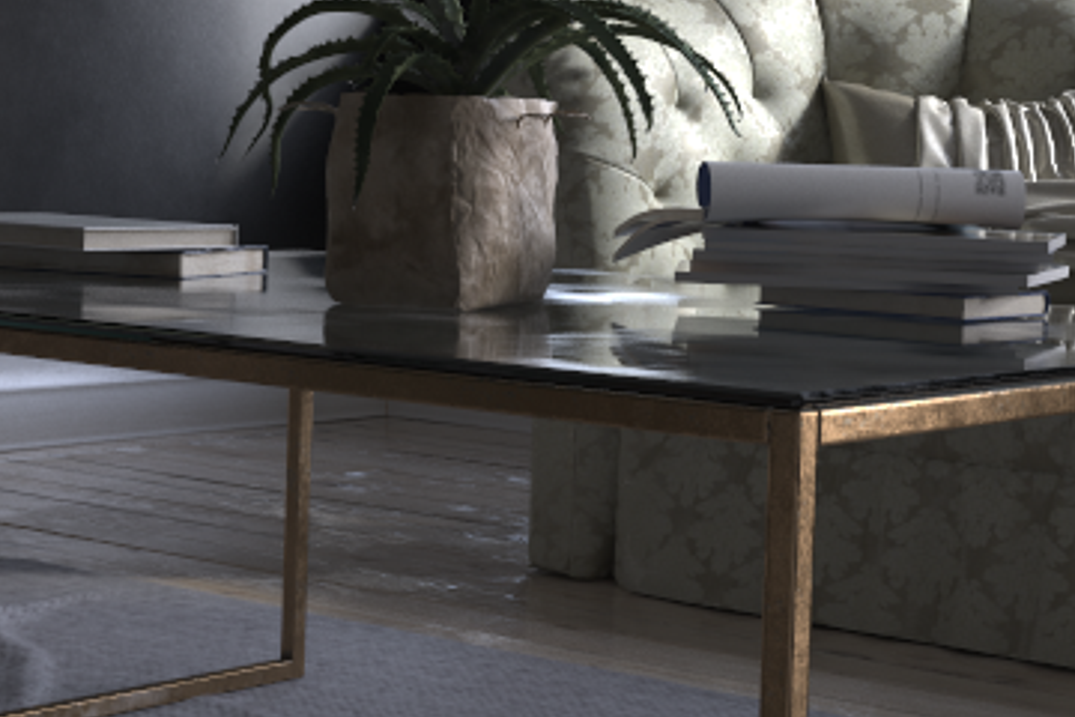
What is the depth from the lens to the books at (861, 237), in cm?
256.4
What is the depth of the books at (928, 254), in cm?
257.1
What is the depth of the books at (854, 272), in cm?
258.0
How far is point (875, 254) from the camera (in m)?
2.583
